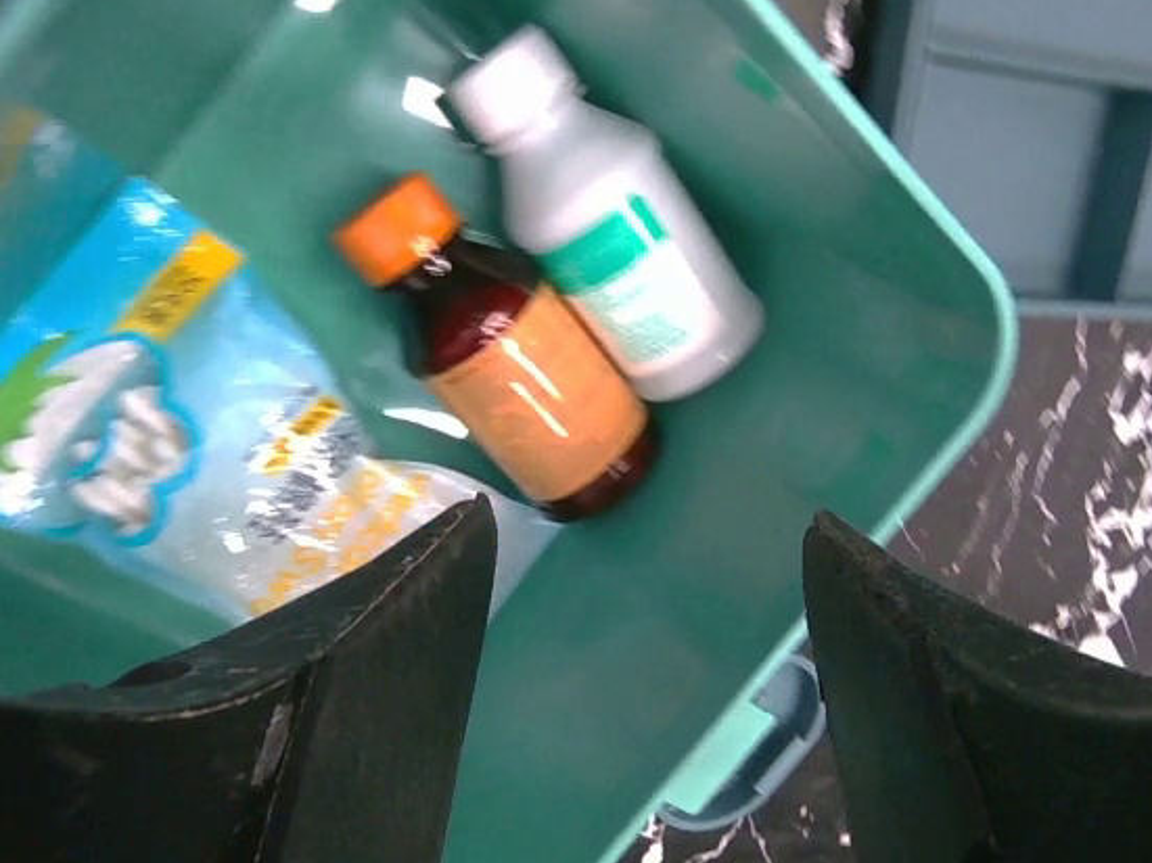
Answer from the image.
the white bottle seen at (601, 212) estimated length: 9.8 centimeters.
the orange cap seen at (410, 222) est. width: 1.7 centimeters.
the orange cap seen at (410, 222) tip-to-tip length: 2.8 centimeters.
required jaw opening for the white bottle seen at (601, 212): 4.0 centimeters.
